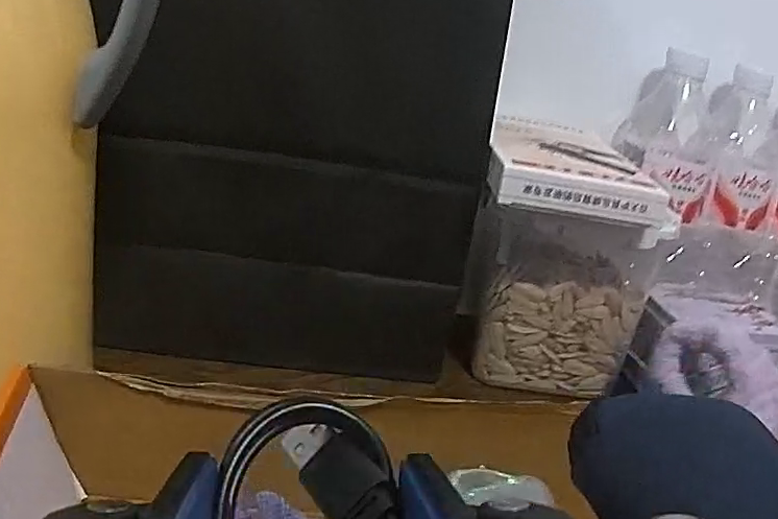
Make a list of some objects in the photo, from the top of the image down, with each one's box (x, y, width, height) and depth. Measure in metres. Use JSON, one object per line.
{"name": "plastic water bottle", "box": [612, 48, 98, 165], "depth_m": 0.513}
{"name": "plastic water bottle", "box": [658, 65, 119, 237], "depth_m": 0.525}
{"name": "clear plastic food container", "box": [472, 119, 206, 279], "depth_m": 0.423}

